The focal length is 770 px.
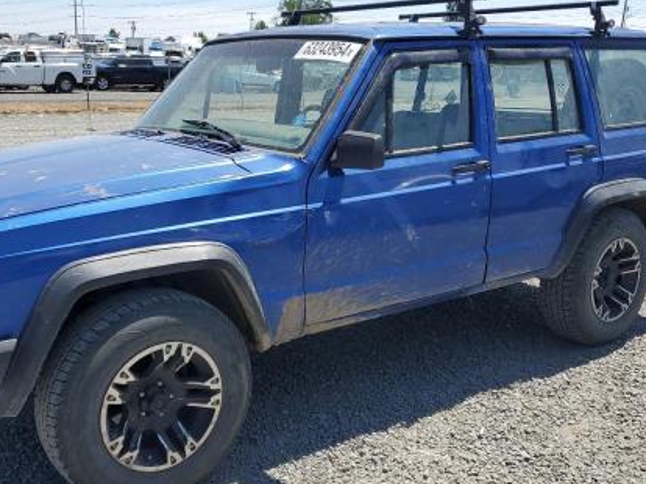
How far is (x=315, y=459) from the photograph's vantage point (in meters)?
3.54

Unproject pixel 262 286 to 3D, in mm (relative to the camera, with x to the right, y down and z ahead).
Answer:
(-264, 195, 3373)

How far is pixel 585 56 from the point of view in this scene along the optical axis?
15.6 feet

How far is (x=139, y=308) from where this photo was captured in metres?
3.00

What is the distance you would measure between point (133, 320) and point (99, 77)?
1320 inches

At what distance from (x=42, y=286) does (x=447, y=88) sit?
2.30 meters

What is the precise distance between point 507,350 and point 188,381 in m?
2.45

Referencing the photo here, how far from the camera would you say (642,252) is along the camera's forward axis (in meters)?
5.06

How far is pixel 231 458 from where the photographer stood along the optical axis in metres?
3.54

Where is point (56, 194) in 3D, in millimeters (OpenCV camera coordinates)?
(-1046, -187, 2994)

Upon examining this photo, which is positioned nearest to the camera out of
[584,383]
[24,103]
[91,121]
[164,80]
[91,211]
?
[91,211]

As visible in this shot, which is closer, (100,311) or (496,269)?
(100,311)

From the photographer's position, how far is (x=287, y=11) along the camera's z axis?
518cm

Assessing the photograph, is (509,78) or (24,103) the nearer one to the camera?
(509,78)

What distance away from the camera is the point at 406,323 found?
530 cm

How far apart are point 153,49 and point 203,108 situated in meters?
57.0

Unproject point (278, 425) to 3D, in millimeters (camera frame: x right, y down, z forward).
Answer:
(-225, 925, 3862)

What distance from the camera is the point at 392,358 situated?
473cm

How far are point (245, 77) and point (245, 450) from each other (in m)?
1.94

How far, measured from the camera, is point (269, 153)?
11.6ft

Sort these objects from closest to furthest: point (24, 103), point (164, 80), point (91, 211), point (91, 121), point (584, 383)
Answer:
point (91, 211) < point (584, 383) < point (91, 121) < point (24, 103) < point (164, 80)

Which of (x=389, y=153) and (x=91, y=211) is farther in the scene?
(x=389, y=153)

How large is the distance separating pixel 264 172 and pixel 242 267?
0.43m
